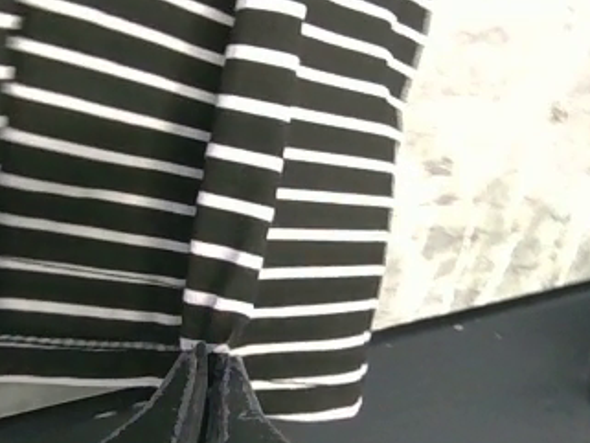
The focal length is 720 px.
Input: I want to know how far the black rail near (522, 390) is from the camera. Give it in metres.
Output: 0.308 metres.
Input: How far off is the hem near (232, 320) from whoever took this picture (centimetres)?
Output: 16.8 centimetres.
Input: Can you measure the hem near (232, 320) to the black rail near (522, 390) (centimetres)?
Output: 18.6 centimetres.
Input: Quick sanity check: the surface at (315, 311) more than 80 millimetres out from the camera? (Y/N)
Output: Y.
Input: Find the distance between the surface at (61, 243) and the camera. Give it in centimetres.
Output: 15.8 centimetres.
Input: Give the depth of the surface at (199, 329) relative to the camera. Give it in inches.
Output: 6.6 inches.
